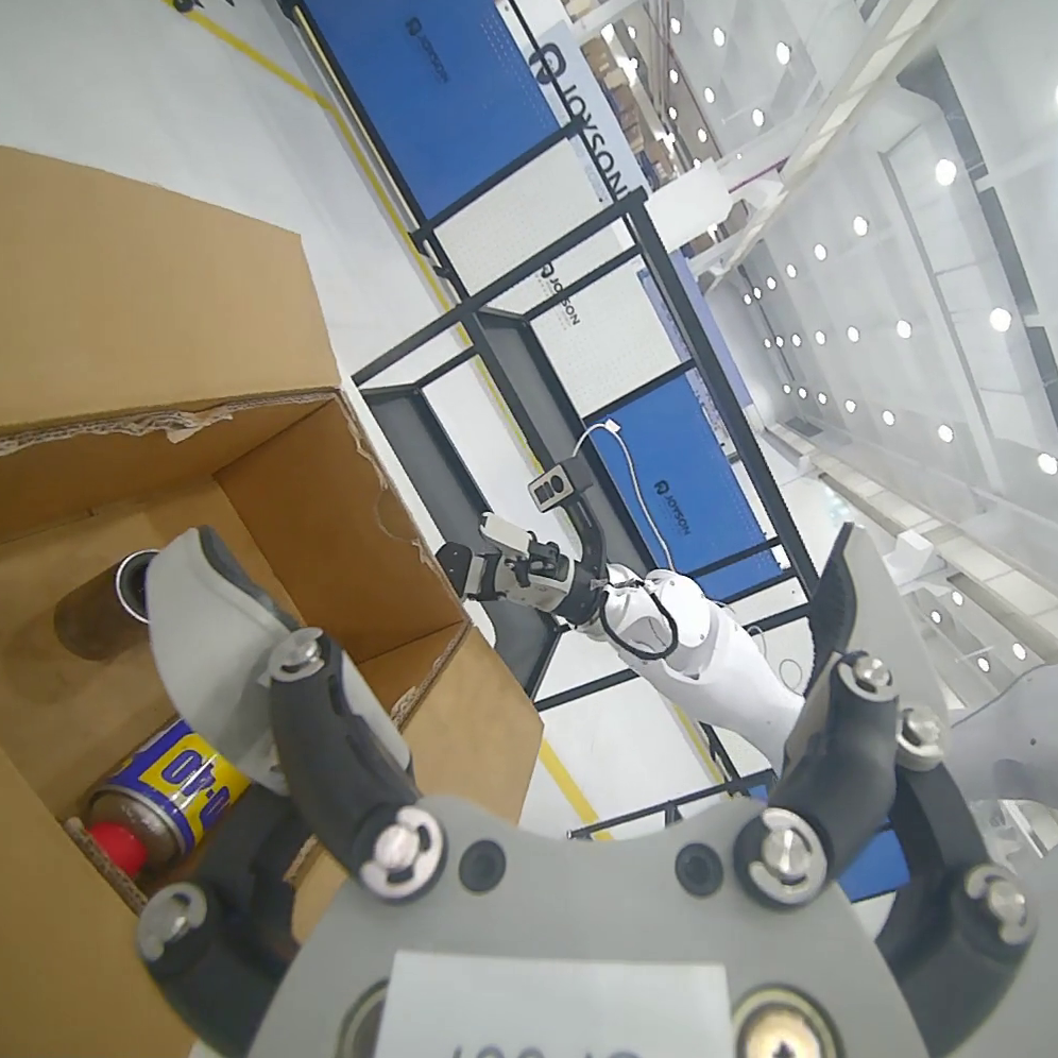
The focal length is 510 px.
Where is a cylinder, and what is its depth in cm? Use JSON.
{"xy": [104, 606], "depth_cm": 27.7}
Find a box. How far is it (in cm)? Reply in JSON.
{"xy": [104, 288], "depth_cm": 23.6}
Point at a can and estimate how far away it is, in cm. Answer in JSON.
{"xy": [163, 789], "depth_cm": 26.7}
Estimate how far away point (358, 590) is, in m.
0.45
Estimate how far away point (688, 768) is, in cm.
327.3
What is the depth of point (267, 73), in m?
2.17
